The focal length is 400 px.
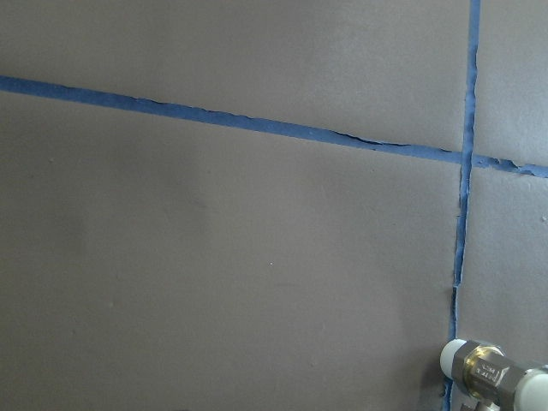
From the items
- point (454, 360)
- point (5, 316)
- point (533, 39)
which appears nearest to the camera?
point (5, 316)

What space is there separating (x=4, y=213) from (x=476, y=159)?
1.157 feet

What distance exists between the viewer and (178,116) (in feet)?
0.921

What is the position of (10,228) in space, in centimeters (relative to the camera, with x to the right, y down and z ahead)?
(-16.9, 1.3, 25.5)

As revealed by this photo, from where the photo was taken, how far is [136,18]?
277 mm

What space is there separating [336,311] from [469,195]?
0.147 meters

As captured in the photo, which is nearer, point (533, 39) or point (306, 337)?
point (306, 337)

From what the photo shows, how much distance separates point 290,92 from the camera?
0.299 meters

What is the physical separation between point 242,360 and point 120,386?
0.083 m

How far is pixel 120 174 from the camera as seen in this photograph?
271mm

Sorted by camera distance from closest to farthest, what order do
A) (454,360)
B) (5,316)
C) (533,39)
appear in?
(5,316) → (454,360) → (533,39)

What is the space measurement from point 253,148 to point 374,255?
0.124 metres

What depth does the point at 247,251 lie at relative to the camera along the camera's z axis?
11.32 inches

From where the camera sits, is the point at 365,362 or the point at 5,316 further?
the point at 365,362

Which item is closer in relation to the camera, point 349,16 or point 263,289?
point 263,289

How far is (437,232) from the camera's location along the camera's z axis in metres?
0.321

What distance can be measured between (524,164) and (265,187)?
0.749 ft

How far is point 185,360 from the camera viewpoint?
0.275 meters

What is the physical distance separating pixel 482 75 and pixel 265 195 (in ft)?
0.703

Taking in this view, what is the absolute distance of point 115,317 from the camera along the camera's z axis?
266 millimetres

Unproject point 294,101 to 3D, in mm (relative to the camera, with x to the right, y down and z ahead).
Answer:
(15, -80, 300)

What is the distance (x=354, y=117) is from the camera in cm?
30.9

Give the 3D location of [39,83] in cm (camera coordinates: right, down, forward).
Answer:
(-15.5, -8.2, 26.2)
